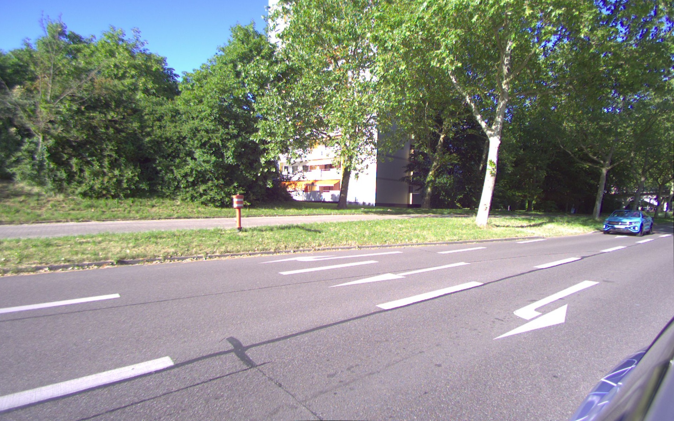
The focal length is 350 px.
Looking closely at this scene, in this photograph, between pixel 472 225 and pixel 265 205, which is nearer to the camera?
pixel 472 225

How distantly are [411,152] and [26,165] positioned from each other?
32.5 m

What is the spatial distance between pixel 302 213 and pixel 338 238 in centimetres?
758

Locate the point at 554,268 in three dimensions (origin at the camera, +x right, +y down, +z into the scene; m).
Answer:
(5.49, 1.48, 8.63)

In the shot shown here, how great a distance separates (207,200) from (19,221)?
754cm

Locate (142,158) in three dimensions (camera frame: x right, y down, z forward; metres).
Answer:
(-11.44, -2.77, 20.97)

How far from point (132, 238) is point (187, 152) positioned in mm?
10053

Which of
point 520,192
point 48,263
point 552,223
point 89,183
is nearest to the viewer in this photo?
point 48,263

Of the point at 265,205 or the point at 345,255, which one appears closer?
the point at 345,255

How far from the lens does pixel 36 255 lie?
301 inches

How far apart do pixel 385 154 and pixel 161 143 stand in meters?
23.2

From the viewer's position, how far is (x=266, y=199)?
21.7 meters

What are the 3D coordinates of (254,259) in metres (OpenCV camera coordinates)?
(-2.03, 1.34, 9.12)

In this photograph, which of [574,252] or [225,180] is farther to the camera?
[225,180]

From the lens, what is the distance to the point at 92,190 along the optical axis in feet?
52.1

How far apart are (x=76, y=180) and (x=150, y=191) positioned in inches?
123

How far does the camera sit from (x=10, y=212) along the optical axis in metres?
12.8

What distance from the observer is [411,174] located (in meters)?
38.0

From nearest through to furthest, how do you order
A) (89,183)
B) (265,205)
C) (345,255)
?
1. (345,255)
2. (89,183)
3. (265,205)

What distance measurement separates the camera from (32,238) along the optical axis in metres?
8.95

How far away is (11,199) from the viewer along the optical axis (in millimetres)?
13858

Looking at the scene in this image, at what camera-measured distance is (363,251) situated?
11009 mm

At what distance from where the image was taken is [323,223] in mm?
14819
